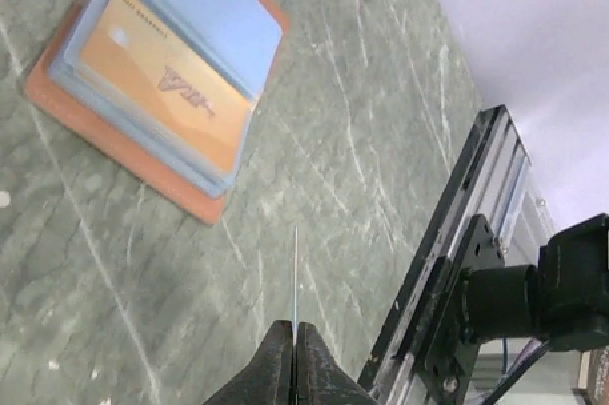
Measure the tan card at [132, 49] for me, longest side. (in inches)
3.3

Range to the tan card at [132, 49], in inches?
9.3

